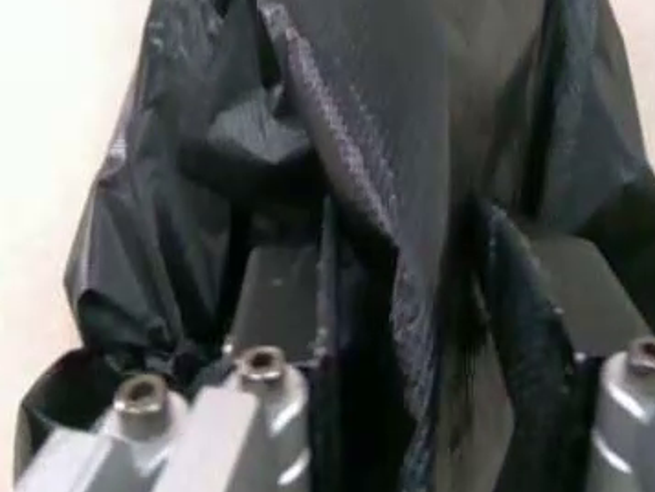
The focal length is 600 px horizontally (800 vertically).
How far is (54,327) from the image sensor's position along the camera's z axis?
1.159 ft

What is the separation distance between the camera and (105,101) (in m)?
0.314

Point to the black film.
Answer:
(382,156)

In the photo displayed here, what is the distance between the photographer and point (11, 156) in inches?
13.12

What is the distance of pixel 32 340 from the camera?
35.9cm

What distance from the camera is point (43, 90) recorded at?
1.049ft

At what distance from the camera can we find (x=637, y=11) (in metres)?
0.246

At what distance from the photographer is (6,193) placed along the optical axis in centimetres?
34.0
